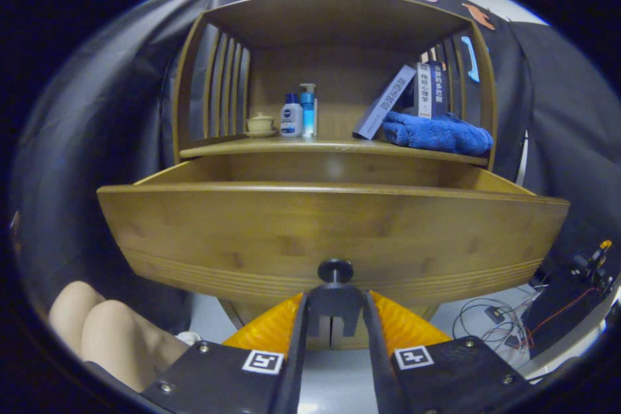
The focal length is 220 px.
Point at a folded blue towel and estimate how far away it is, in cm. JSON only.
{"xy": [438, 134], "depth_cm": 28.8}
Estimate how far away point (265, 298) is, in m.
0.198
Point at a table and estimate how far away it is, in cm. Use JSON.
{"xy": [302, 146], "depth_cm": 30.9}
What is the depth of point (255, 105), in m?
0.572
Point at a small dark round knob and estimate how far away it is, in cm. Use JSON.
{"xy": [335, 270], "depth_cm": 16.8}
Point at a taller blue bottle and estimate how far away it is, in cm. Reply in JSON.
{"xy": [307, 110], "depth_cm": 53.3}
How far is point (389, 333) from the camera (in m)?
0.090
